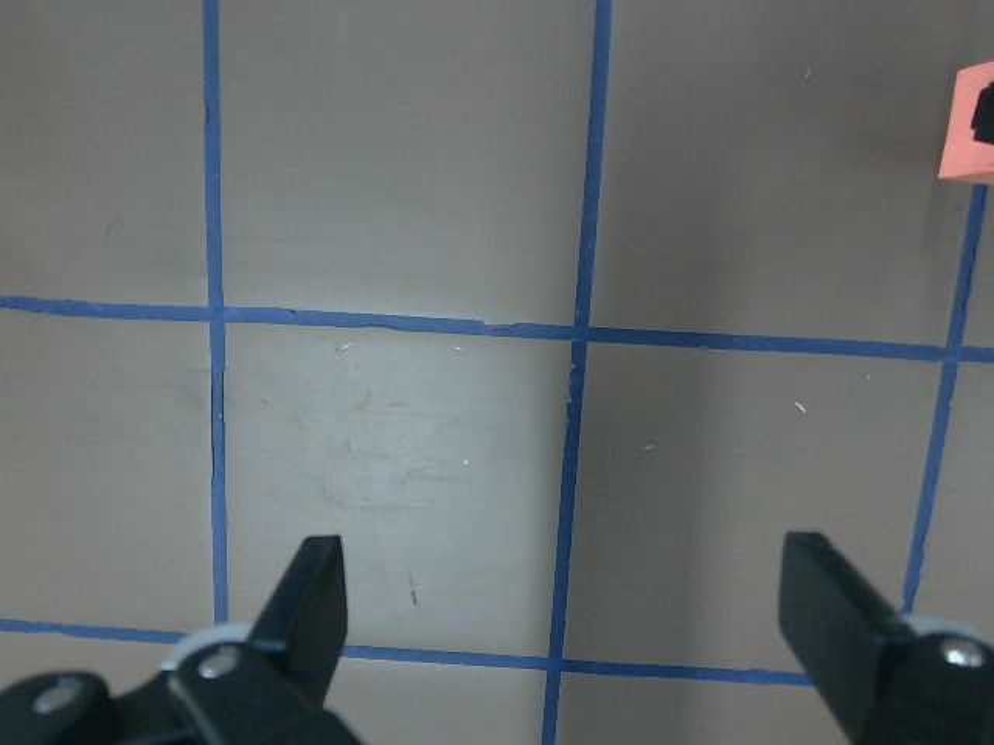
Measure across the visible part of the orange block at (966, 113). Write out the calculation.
Actual span ~ 6.9 cm
Endpoints: (966, 69), (966, 180)
Span in pixels = 180 - 69 = 111 px
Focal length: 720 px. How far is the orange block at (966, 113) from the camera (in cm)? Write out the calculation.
Depth = focal length * actual span / span in pixels = 720 * 6.9 / 111 = 44.8 cm
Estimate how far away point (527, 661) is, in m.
0.498
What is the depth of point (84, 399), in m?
0.480
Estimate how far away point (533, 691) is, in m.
0.500
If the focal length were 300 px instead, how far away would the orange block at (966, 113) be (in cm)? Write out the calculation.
Depth = focal length * actual span / span in pixels = 300 * 6.9 / 111 = 18.6 cm
